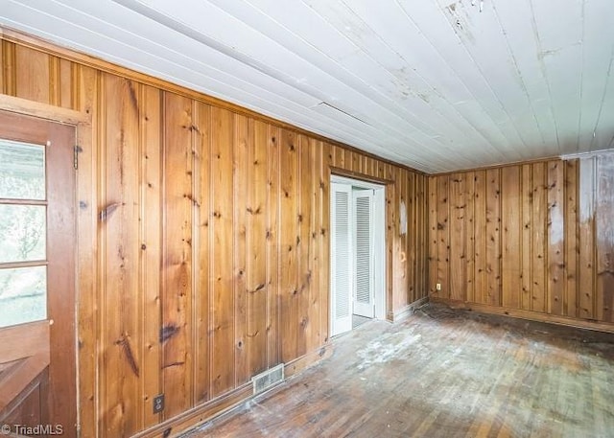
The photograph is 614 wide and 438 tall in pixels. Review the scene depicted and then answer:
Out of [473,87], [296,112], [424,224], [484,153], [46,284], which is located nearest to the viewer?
[46,284]

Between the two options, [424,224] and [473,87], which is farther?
[424,224]

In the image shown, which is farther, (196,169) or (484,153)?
(484,153)

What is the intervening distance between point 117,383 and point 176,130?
5.39ft

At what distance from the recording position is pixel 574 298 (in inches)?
173

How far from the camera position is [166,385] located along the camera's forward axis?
6.92 ft

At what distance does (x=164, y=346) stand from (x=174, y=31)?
6.18ft

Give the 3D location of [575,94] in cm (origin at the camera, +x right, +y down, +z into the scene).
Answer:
(194, -90, 227)

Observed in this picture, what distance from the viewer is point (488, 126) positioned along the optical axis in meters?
3.02

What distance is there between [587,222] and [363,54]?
443cm

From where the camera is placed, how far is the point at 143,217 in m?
2.01

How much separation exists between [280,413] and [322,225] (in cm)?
178

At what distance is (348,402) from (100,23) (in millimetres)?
2950

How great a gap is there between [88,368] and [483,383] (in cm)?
308

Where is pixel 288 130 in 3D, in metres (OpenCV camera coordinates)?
(-0.18, -0.84, 2.97)

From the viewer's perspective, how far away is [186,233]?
2.22 m

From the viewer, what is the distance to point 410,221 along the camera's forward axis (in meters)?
5.16

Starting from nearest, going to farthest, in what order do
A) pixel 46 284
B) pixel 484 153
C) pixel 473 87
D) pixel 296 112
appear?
pixel 46 284 → pixel 473 87 → pixel 296 112 → pixel 484 153

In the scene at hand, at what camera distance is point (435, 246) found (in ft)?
18.5

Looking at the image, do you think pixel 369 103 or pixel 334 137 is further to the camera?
pixel 334 137

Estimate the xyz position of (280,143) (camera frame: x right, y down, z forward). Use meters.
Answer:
(-0.24, -0.70, 2.90)

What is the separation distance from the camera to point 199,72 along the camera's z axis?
1944 millimetres

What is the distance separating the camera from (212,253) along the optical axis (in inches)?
93.4
